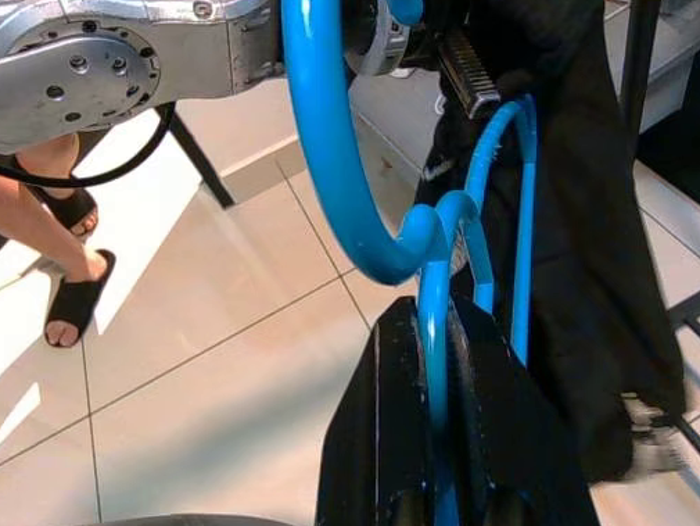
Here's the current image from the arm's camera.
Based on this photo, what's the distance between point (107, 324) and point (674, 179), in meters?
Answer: 1.127 m
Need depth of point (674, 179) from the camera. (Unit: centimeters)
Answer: 96.8 cm
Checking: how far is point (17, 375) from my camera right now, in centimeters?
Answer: 113.9 cm
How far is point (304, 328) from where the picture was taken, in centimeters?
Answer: 105.2 cm
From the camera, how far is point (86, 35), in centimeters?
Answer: 18.4 cm
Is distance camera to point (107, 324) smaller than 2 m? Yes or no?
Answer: Yes
